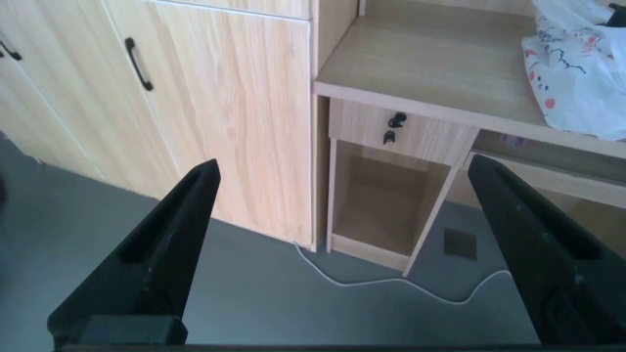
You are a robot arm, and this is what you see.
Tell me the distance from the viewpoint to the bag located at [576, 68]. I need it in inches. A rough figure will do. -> 18 in
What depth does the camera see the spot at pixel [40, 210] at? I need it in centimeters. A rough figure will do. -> 117 cm
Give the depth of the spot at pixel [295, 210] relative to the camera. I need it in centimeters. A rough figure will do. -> 87 cm
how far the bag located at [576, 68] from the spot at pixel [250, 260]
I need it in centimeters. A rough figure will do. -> 92 cm
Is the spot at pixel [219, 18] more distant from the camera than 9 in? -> yes
